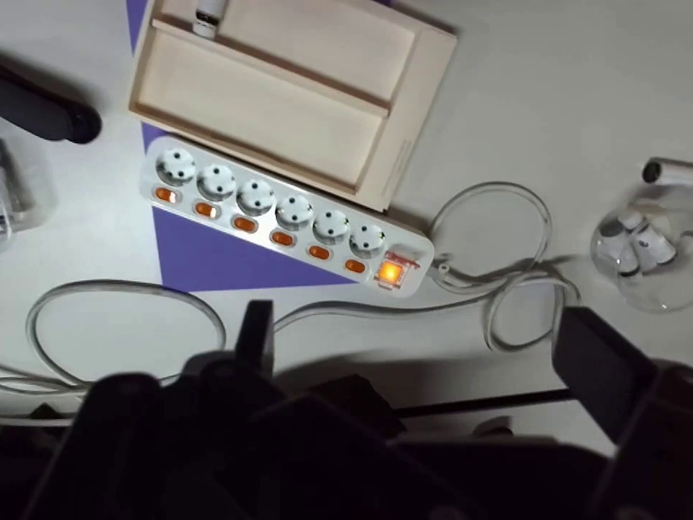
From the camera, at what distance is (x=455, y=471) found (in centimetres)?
8.9

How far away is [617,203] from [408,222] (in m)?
0.241

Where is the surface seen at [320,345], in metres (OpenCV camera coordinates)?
(-0.032, 0.104, 0.642)

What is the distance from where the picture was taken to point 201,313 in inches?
24.15

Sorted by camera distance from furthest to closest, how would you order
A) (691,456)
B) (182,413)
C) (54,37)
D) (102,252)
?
(102,252) > (54,37) > (182,413) > (691,456)

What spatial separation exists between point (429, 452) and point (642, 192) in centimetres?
63.0

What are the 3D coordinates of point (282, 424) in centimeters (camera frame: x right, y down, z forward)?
(-1.1, 2.8, 9.0)

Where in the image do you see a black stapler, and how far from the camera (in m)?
(24, 101), 0.490 m

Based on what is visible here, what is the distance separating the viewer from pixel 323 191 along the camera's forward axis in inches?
22.07

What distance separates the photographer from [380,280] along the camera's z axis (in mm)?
581

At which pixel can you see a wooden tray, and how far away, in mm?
(258, 109), 545 mm

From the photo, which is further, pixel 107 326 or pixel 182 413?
pixel 107 326

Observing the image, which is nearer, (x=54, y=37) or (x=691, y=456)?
(x=691, y=456)

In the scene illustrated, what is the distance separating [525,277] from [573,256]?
0.076 meters

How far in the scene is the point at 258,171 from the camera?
53.4 cm

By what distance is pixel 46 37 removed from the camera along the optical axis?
50.7 cm

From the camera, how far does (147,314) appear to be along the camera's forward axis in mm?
607

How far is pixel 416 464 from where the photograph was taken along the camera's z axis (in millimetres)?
79

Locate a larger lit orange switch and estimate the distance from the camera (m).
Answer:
(390, 272), 0.578 m

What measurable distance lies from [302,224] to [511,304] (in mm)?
276

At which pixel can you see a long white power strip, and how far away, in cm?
(271, 219), 54.7 cm
